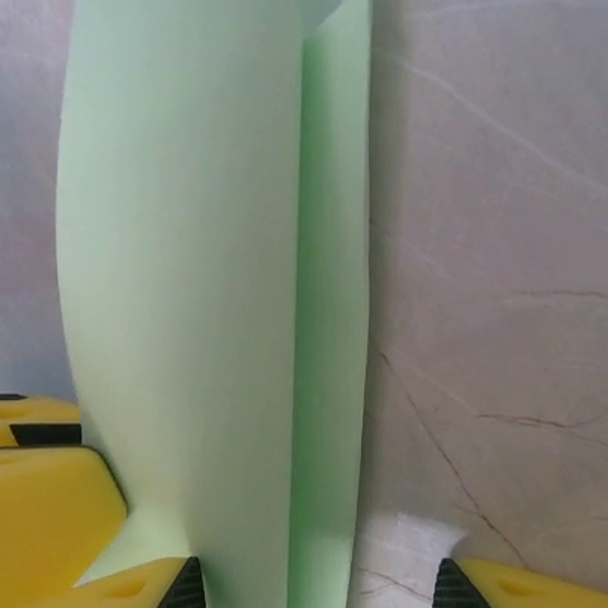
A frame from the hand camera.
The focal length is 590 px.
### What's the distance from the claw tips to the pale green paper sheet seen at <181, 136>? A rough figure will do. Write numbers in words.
Eight centimetres

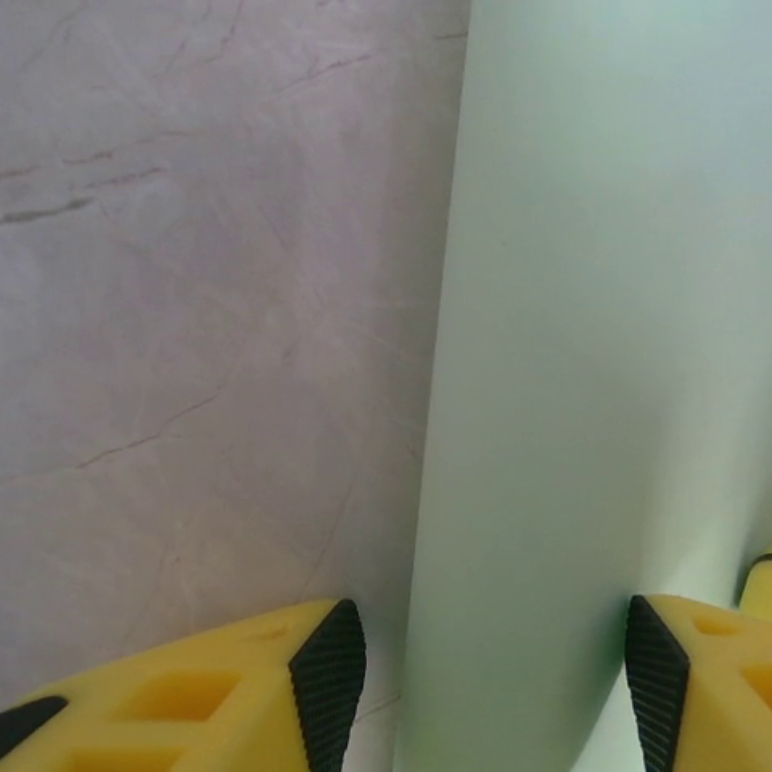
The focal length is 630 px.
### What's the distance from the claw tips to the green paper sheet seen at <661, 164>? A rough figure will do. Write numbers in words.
Seven centimetres

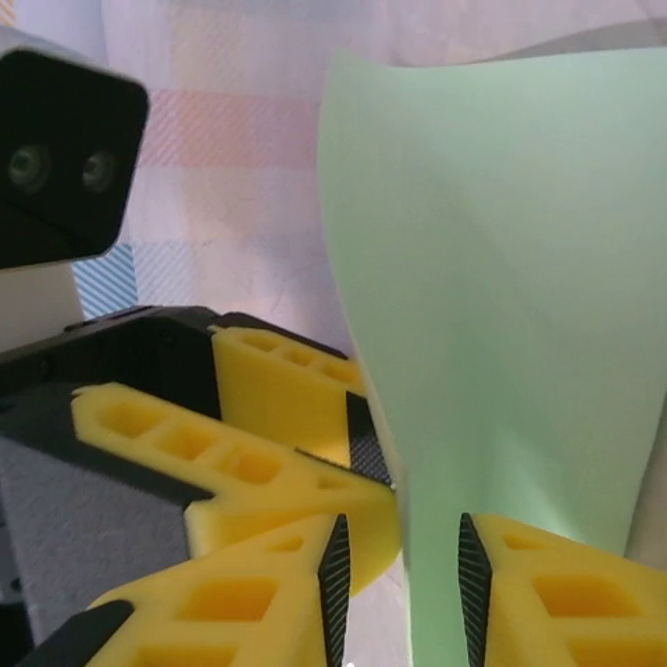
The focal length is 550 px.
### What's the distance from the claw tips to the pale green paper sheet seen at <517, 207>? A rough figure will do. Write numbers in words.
Six centimetres

